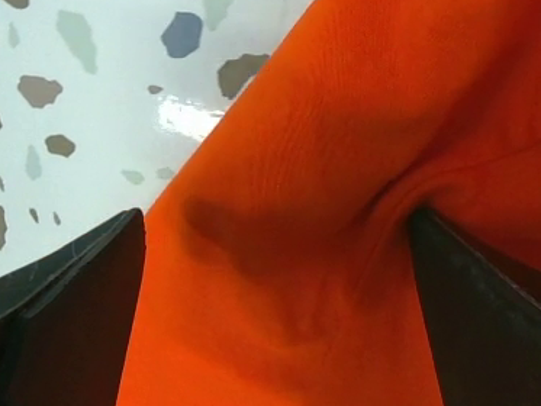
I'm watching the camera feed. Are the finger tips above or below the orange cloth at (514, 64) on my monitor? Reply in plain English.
In the photo, the finger tips are below the orange cloth at (514, 64).
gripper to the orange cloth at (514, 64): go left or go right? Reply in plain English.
Compared with the jaws, the orange cloth at (514, 64) is off to the right.
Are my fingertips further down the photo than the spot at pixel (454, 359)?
No.
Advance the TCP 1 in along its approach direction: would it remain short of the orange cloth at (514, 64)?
No.
